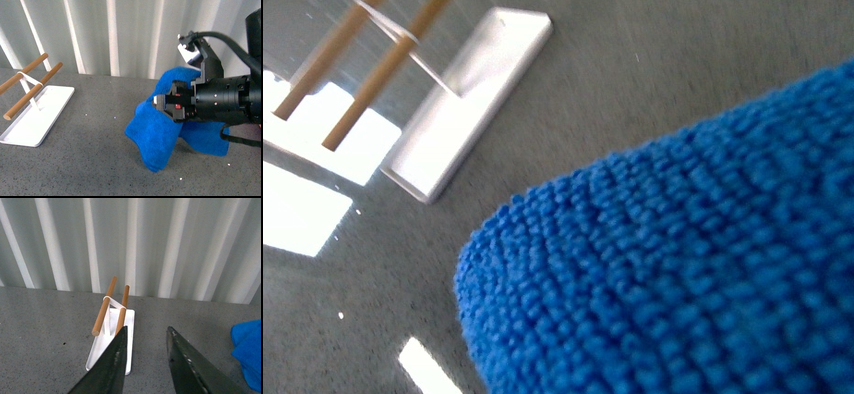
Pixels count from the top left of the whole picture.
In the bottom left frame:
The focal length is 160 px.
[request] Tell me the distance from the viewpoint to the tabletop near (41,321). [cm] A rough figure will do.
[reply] About 52 centimetres.
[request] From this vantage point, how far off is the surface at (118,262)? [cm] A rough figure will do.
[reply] About 66 centimetres.
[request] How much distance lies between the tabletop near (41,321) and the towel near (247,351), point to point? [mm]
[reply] About 568 millimetres.
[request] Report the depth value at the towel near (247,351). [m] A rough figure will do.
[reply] About 0.34 metres.
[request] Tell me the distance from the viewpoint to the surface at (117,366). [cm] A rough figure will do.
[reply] About 7 centimetres.
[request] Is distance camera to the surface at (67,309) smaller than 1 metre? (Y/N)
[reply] Y.
